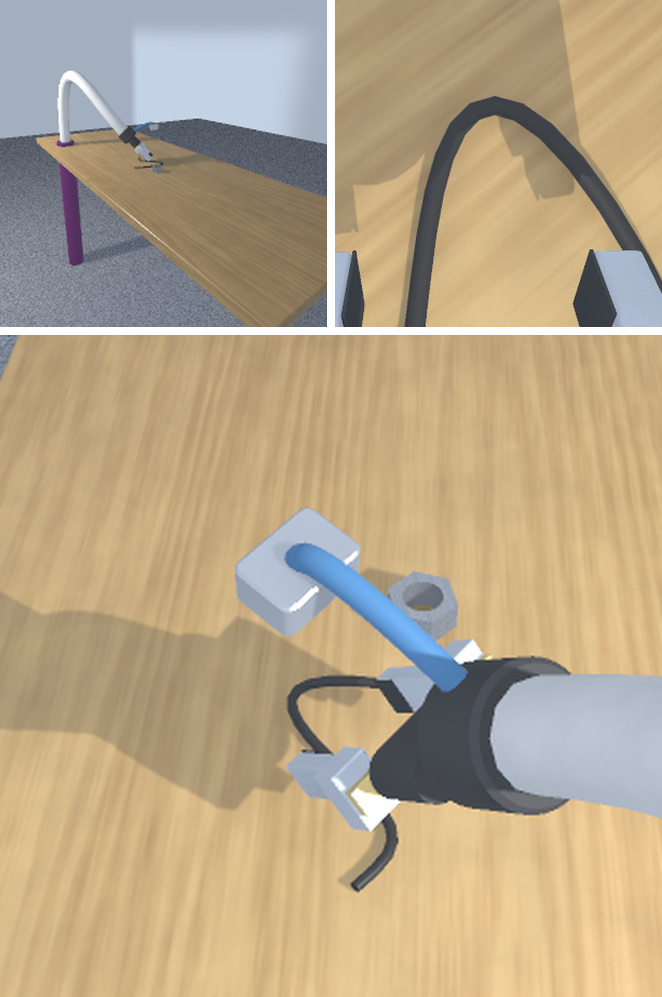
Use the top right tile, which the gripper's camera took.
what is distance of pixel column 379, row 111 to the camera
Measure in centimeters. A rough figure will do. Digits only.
14

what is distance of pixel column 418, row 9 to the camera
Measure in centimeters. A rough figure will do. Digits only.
15

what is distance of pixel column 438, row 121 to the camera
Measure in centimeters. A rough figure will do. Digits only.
15

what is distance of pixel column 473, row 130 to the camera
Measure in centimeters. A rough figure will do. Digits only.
15

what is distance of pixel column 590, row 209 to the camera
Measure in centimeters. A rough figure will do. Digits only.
15

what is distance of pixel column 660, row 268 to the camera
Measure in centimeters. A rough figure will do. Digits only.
16

